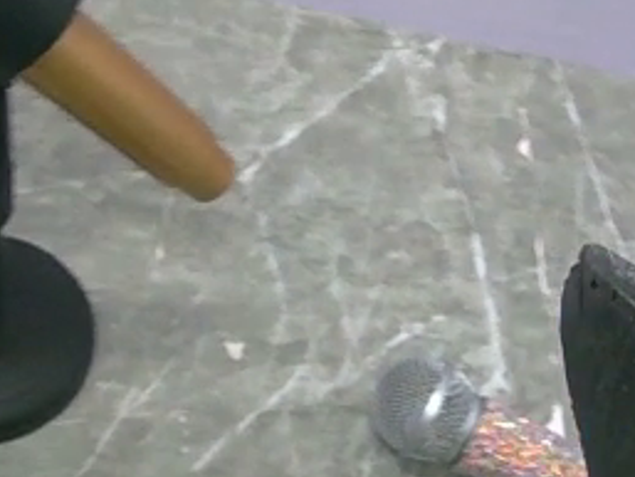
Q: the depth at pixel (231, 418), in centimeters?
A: 54 cm.
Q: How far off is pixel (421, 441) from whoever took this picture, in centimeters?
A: 52 cm.
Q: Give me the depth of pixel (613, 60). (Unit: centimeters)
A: 76 cm.
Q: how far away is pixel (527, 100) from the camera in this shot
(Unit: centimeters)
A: 72 cm.
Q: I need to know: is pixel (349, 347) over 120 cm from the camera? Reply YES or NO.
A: NO.
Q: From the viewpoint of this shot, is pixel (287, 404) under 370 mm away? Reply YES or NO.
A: NO.
